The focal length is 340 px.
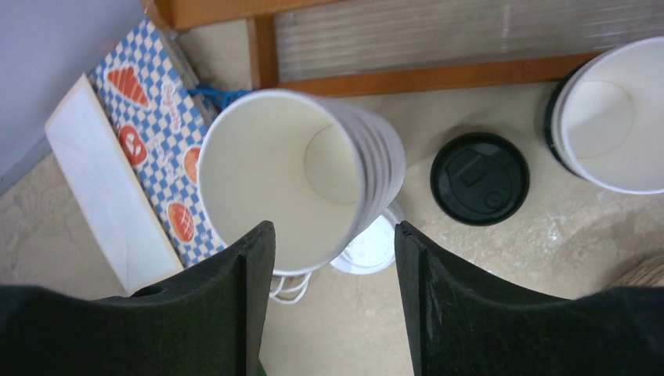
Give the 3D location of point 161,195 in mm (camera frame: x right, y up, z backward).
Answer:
(-220, -2, -421)

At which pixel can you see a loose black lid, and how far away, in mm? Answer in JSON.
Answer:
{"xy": [479, 177], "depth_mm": 310}

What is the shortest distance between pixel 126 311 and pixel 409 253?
91mm

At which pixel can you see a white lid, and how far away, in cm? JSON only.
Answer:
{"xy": [368, 248], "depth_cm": 34.7}

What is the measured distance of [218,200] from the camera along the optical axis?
0.178 m

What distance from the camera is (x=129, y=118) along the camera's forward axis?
1.350ft

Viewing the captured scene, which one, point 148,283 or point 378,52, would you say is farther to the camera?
point 148,283

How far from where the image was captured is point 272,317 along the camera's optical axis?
17.76 inches

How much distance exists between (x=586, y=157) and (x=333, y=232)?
22.6 cm

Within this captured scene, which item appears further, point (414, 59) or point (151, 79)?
point (151, 79)

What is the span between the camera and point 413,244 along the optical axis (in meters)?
0.113

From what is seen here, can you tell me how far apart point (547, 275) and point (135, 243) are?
0.498m

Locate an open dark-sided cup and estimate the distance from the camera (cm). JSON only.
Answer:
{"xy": [607, 110], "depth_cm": 26.7}

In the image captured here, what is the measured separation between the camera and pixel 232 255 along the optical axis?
103 mm

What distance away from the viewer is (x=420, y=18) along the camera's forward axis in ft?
1.085

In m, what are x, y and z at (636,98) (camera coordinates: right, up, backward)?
(0.226, 0.072, -0.255)

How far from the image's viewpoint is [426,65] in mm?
337

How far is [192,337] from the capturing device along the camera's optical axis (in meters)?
0.064

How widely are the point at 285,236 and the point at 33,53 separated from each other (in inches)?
16.04

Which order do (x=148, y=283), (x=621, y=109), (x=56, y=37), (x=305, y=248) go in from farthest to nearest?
1. (x=148, y=283)
2. (x=56, y=37)
3. (x=621, y=109)
4. (x=305, y=248)
